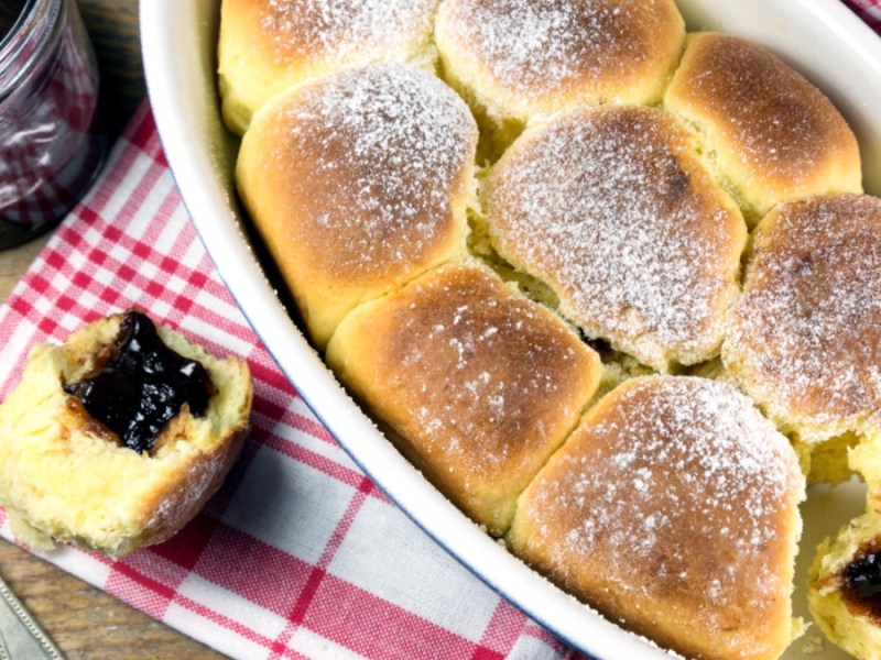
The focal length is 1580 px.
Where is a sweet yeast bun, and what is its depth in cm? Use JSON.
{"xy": [359, 185], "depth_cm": 42.0}
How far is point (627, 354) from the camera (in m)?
0.432
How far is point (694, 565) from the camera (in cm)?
40.0
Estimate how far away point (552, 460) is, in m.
0.412
